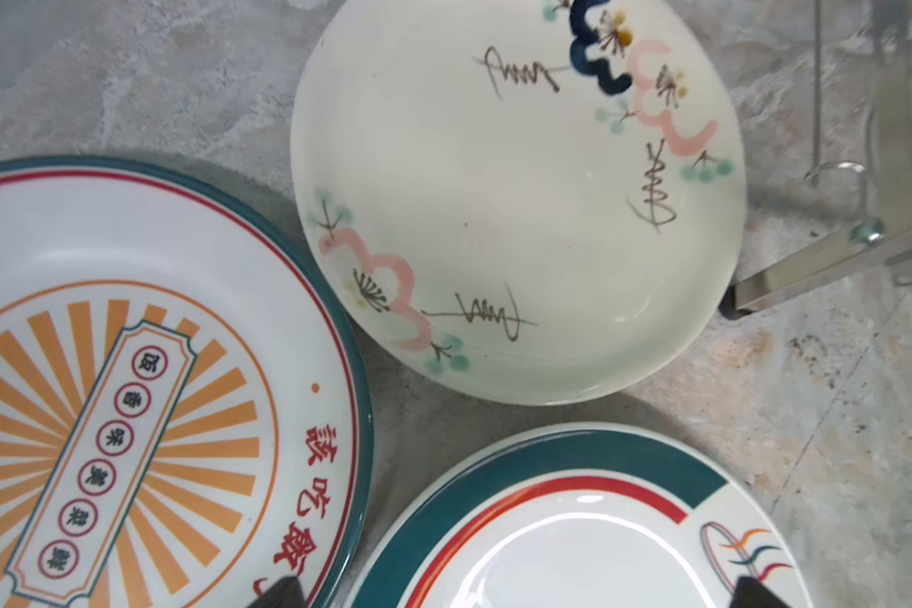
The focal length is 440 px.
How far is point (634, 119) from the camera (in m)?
0.214
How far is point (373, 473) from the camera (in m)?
0.187
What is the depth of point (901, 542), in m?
0.220
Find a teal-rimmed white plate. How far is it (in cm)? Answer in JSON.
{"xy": [540, 596], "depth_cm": 18.7}
